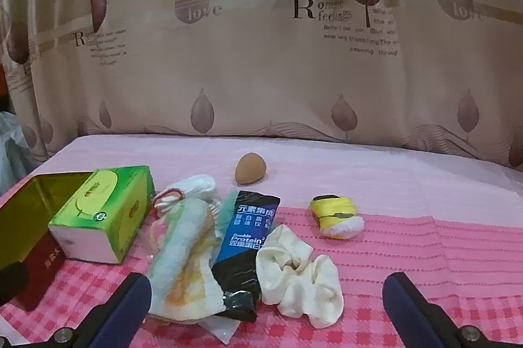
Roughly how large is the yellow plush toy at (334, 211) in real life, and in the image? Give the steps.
True span ≈ 5.6 cm
Edge pixels: (328, 195), (346, 239)
Apparent span = sqrt((346 - 328)^2 + (239 - 195)^2) = 48 px
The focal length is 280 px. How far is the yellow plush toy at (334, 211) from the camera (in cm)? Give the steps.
Depth = focal length * true span / apparent span = 280 * 5.6 / 48 = 32.7 cm
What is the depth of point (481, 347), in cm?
5.2
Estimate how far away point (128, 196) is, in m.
0.31
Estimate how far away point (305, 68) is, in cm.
45.9
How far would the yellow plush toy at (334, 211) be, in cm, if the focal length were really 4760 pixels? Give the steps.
Depth = focal length * true span / apparent span = 4760 * 5.6 / 48 = 555.3 cm
